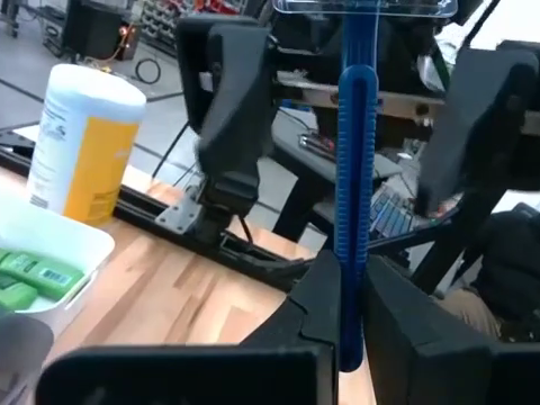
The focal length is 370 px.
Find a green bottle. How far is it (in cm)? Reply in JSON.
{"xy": [47, 275], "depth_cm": 39.7}
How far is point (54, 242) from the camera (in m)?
0.419
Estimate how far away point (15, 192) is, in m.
0.518
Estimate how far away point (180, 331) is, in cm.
45.2
